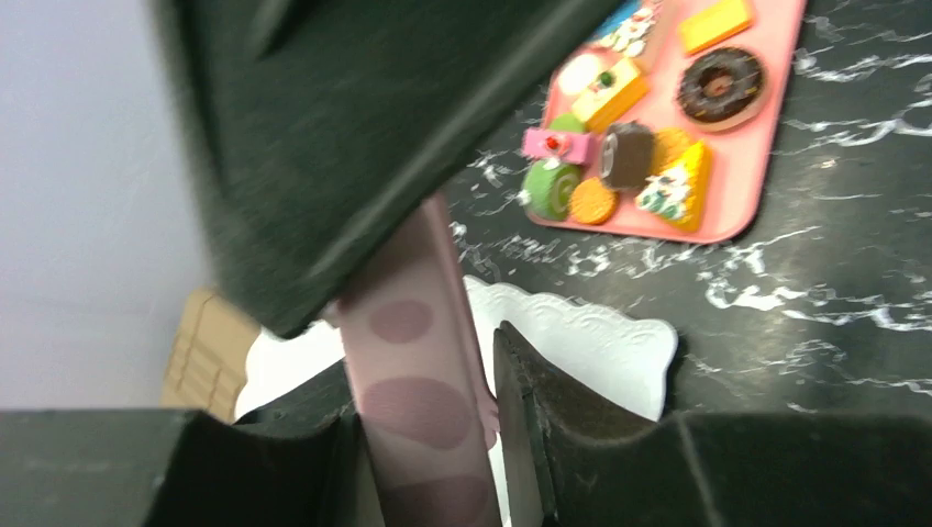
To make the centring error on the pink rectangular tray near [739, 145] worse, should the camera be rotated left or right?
Left

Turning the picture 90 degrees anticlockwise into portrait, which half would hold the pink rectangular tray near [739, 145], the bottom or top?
Top

